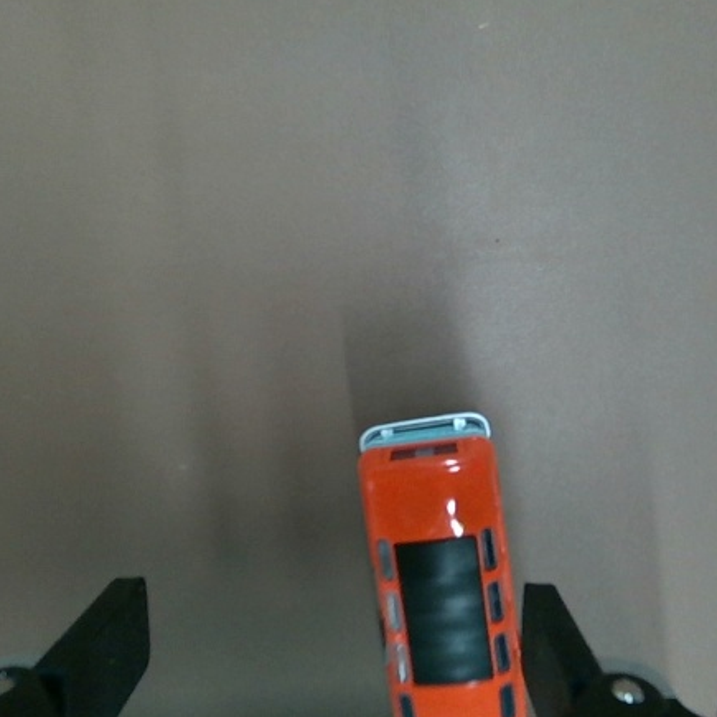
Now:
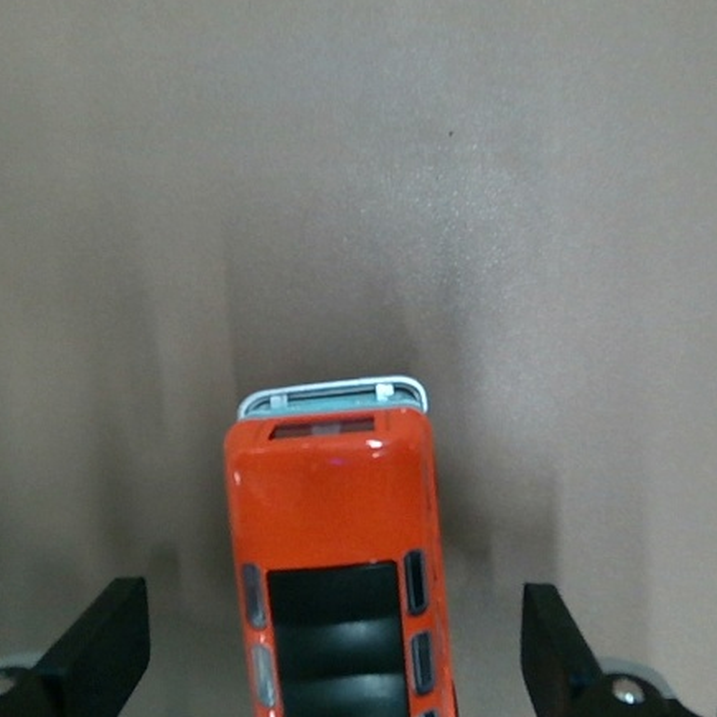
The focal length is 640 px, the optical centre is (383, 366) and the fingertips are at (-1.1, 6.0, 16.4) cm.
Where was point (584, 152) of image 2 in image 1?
[593, 247]
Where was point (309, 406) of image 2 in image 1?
[409, 436]
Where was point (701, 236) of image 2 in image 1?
[684, 302]
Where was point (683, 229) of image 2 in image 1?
[670, 298]
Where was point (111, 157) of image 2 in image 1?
[255, 271]
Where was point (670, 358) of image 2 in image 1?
[665, 391]
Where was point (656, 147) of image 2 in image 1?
[647, 241]
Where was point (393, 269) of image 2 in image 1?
[461, 337]
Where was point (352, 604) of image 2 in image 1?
[448, 563]
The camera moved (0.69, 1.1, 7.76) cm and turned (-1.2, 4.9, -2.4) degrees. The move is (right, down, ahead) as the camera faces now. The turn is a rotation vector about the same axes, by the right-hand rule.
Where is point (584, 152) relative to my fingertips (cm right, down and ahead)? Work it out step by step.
In image 1: (593, 247)
Lens distortion: small
With the camera's turn undone = (593, 247) rotated by (1.2, -4.9, 2.4) degrees = (540, 244)
Disparity in y = 244 - 152 = 92 px
Pixels from centre = 244 - 366 = -122 px
Depth = (focal length × move down - pixels from centre × move ahead) / disparity = (640 × 1.1 - (-122) × 7.76) / 92 = (704 - (-946.72)) / 92 = 1650.72 / 92 = 17.9 cm
Right of the camera = (x - centre x) × depth / focal length = (584 - 383) × 17.9 / 640 = 5.6 cm
Down from the camera = (y - centre y) × depth / focal length = (152 - 366) × 17.9 / 640 = -6.0 cm
From the fingertips = (right, down, depth) - fingertips = (5.6, -6.0, 17.9) - (-1.1, 6.0, 16.4) = (6.7, -12.0, 1.5) cm
Between the fingers? no
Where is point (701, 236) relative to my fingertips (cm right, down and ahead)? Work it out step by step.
In image 1: (684, 302)
Lens distortion: small
With the camera's turn undone = (684, 302) rotated by (1.2, -4.9, 2.4) degrees = (623, 302)
Disparity in x = 623 - 701 = -78 px
Pixels from centre = 623 - 383 = 240 px
Depth = (focal length × move right - pixels from centre × move ahead) / disparity = (640 × 0.69 - 240 × 7.76) / (-78) = (441.6 - 1862.4) / (-78) = -1420.8 / (-78) = 18.2 cm
Right of the camera = (x - centre x) × depth / focal length = (701 - 383) × 18.2 / 640 = 9.0 cm
Down from the camera = (y - centre y) × depth / focal length = (236 - 366) × 18.2 / 640 = -3.7 cm
From the fingertips = (right, down, depth) - fingertips = (9.0, -3.7, 18.2) - (-1.1, 6.0, 16.4) = (10.1, -9.7, 1.8) cm
Between the fingers? no
